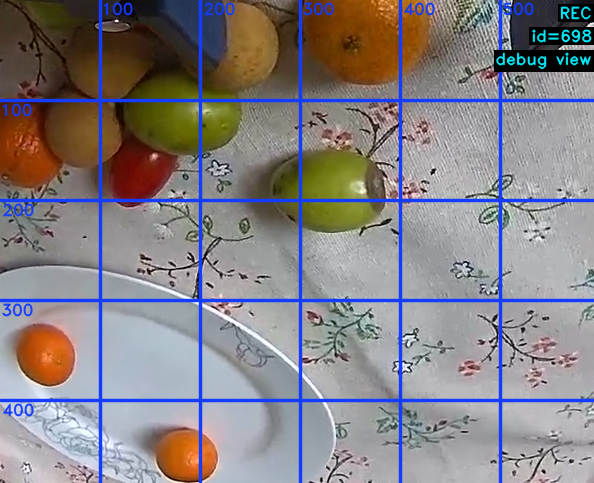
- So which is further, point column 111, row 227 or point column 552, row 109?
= point column 111, row 227
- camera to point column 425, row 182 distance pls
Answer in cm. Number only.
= 21.4
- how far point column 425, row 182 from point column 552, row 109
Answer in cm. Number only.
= 5.0
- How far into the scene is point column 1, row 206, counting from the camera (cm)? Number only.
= 24.8
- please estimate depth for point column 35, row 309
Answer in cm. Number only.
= 28.8
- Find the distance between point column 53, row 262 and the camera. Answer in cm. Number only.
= 27.1
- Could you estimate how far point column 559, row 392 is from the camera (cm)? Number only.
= 28.4
